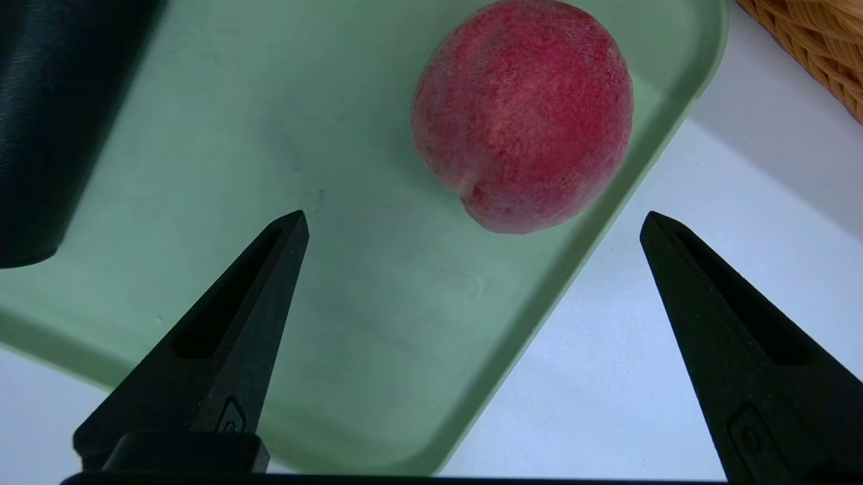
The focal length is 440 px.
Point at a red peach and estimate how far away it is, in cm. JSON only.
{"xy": [522, 114], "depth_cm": 11.1}
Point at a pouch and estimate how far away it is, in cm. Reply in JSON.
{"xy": [46, 101], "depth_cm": 13.5}
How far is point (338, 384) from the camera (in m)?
0.200
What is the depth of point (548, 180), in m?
0.119
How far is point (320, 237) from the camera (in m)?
0.183
